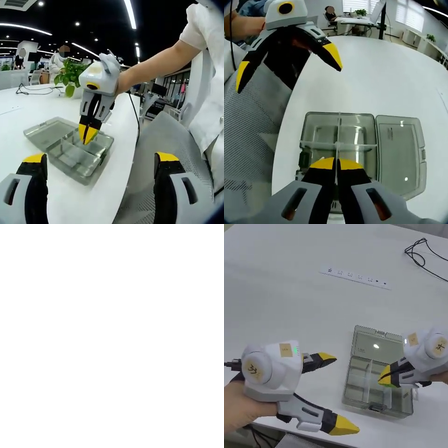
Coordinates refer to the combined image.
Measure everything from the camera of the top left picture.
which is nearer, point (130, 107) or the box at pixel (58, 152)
The box at pixel (58, 152).

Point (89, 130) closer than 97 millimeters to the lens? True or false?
false

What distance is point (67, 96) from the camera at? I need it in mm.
It's roughly 641 millimeters from the lens.

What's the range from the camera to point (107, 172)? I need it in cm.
It's about 21.0 centimeters away.

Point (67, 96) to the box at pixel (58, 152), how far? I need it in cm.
Estimated: 51.6 centimeters.

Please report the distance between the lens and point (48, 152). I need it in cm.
I'd estimate 16.5 centimeters.

